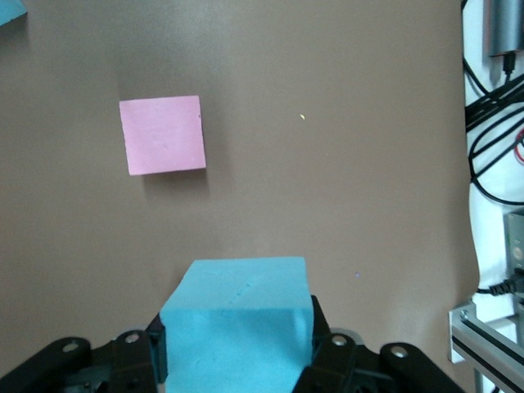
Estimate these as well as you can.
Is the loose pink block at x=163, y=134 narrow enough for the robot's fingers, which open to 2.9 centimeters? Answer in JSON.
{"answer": false}
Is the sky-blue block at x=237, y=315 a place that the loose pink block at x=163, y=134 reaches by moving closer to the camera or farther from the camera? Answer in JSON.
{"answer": "closer"}
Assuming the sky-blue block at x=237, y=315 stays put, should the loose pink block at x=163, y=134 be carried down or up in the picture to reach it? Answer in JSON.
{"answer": "down"}
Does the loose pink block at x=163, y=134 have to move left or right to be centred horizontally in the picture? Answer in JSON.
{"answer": "right"}
